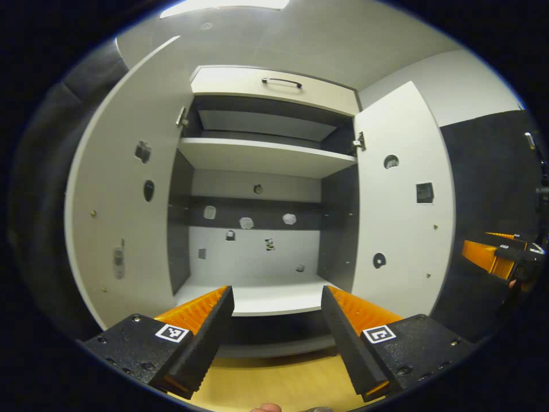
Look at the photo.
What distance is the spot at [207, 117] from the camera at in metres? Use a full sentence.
The spot at [207, 117] lies at roughly 0.480 m from the camera.
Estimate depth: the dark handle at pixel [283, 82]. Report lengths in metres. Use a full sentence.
The camera sees the dark handle at pixel [283, 82] at a depth of 0.383 m.
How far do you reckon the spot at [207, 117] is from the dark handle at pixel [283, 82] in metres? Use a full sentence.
Measured point to point, the spot at [207, 117] and the dark handle at pixel [283, 82] are 0.257 m apart.
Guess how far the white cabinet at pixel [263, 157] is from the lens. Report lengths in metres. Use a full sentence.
The depth at the white cabinet at pixel [263, 157] is 0.488 m.
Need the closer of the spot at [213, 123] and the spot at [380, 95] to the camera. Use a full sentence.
Weighing the spot at [213, 123] against the spot at [380, 95] for camera distance, the nearer is the spot at [213, 123].
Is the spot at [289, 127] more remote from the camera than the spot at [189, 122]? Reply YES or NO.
YES
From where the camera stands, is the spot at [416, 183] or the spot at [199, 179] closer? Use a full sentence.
Of the spot at [416, 183] and the spot at [199, 179], nearest the camera position is the spot at [416, 183].
